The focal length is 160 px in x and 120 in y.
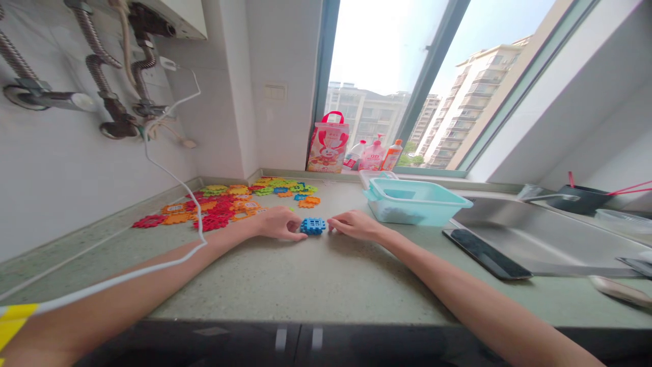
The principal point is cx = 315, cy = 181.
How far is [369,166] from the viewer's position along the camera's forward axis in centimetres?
77.7

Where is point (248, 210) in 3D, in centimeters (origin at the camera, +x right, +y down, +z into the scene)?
(-19.8, 11.5, 46.3)

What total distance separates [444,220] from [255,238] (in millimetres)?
514

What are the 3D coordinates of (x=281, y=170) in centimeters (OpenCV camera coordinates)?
(-16.6, -6.7, 76.0)

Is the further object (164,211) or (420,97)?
(420,97)

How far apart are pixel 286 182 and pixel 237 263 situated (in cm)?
43.6

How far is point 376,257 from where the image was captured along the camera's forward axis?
338mm

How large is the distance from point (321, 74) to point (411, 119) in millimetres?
473

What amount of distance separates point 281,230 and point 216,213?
0.717ft

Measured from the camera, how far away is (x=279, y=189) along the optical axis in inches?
24.05

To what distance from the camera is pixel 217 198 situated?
0.512 m

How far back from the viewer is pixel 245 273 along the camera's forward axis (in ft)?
0.928

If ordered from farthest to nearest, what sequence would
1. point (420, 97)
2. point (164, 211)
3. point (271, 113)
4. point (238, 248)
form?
point (420, 97)
point (271, 113)
point (164, 211)
point (238, 248)

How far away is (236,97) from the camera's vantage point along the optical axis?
46.8cm

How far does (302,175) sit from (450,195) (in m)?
0.554

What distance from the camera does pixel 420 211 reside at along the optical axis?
0.427m

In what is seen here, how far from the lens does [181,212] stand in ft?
1.449

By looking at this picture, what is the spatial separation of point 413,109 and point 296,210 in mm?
771

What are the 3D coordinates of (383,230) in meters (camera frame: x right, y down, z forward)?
(0.143, 0.138, 0.333)

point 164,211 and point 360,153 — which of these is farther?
point 360,153

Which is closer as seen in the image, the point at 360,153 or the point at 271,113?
the point at 271,113

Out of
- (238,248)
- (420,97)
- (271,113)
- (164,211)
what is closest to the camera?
(238,248)

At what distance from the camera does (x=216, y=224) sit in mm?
394
